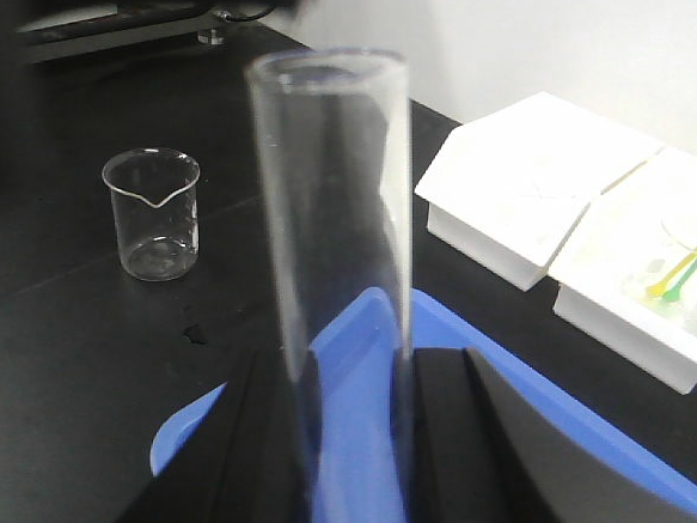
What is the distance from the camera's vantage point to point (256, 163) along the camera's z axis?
0.720m

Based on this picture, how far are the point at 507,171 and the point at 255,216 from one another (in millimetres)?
299

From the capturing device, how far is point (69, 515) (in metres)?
0.374

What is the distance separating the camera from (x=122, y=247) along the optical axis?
1.733 ft

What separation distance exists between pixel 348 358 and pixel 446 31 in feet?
2.723

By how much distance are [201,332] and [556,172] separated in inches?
18.41

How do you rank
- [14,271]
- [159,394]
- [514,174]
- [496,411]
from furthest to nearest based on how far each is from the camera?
[514,174] > [14,271] > [159,394] > [496,411]

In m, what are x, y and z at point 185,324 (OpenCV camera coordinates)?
(-0.136, 0.053, 0.504)

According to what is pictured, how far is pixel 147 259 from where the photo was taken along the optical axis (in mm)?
533

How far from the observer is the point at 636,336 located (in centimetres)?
51.4

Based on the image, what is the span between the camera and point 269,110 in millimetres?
87

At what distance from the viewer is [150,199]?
0.483m

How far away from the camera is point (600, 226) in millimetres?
533

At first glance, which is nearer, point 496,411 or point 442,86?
point 496,411

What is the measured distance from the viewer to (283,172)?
8.9 cm

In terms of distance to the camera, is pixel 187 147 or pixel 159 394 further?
pixel 187 147

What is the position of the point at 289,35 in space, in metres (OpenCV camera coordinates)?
(-0.107, -0.417, 1.076)

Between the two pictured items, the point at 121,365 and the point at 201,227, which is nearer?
the point at 121,365

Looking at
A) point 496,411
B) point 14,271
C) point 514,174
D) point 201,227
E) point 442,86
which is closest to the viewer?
point 496,411

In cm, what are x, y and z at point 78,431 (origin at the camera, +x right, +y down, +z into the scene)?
(-18.5, 11.6, 41.8)

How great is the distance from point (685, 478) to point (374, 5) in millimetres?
761

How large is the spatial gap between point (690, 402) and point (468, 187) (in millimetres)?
291

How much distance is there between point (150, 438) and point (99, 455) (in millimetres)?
32
